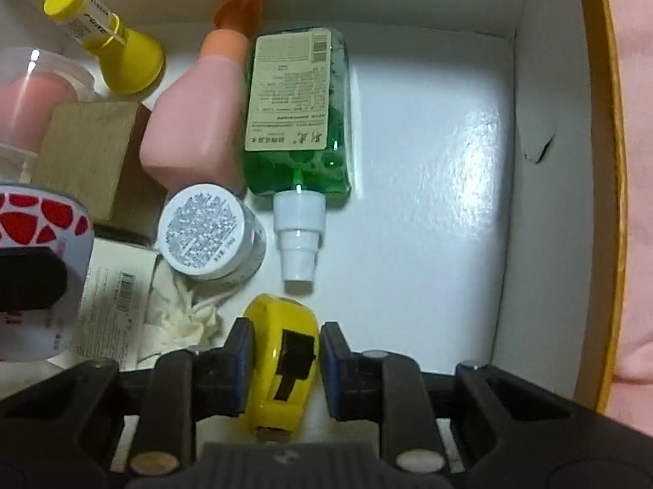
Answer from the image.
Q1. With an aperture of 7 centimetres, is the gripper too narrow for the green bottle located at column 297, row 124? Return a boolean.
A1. false

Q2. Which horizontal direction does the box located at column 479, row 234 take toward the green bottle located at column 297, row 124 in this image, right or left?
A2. left

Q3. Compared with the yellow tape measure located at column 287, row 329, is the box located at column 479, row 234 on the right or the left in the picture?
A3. right

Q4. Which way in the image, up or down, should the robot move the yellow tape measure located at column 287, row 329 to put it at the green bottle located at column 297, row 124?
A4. up

